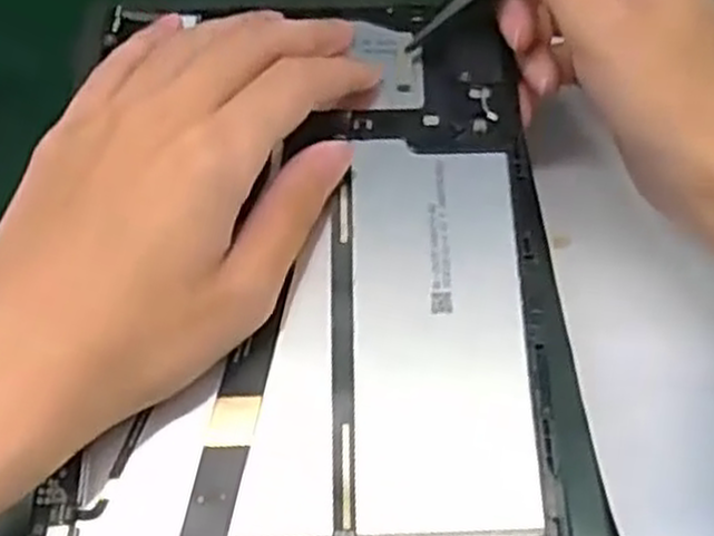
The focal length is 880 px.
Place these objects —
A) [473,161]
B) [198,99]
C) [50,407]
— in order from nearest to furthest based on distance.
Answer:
[50,407] → [198,99] → [473,161]

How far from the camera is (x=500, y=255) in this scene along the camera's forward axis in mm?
287

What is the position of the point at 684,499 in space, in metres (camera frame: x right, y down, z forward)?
(0.113, 0.080, 0.297)

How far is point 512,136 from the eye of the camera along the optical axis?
30.5 centimetres

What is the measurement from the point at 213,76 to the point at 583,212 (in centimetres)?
16.1

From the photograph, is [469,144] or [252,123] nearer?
[252,123]

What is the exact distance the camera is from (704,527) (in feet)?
0.953

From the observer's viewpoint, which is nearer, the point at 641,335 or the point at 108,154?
the point at 108,154

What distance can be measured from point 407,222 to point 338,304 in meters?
0.038

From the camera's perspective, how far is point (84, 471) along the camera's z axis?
10.24 inches

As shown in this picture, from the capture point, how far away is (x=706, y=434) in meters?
0.308

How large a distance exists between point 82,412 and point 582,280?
0.192m

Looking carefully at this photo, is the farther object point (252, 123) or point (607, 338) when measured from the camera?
point (607, 338)

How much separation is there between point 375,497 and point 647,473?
108 millimetres

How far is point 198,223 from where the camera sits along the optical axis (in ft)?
0.818

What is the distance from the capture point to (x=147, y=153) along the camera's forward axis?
251mm

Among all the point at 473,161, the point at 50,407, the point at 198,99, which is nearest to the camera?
the point at 50,407

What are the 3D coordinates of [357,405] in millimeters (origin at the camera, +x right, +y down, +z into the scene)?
(0, 42, 268)

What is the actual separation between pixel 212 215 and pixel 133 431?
0.070 meters

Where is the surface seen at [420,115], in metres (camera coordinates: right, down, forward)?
(0.023, -0.054, 0.314)

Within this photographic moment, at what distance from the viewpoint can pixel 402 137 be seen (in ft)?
1.017

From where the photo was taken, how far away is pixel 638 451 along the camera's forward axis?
30.9 cm
